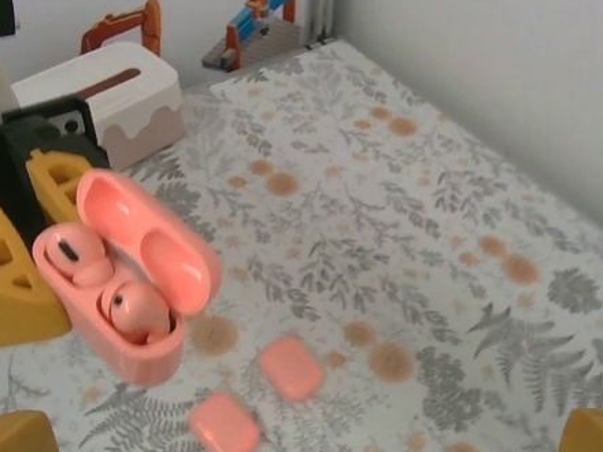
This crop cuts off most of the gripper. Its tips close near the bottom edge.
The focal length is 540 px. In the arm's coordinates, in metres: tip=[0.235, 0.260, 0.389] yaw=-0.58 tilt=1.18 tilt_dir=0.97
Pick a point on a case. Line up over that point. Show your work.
Case: at (133, 328)
Where the gripper would land: below the image
Error right in the image ≈ -0.048 m
Error up in the image ≈ 0.048 m
Image right, in the arm's axes = (cos(yaw), sin(yaw)) = (cos(-0.58), sin(-0.58)) = (0.836, -0.548)
Image up, in the arm's axes = (-sin(yaw), cos(yaw)) = (0.548, 0.836)
Move = error right × image right + error up × image up = -0.048 × (0.836, -0.548) + 0.048 × (0.548, 0.836) = (-0.014, 0.066) m
New position = tip + move = (0.235, 0.260) + (-0.014, 0.066) = (0.221, 0.326) m
Length of the move = √((-0.014)² + 0.066²) = 0.067 m
Lined up before moving (within 0.02 m)? 0.067 ≥ 0.02, so no
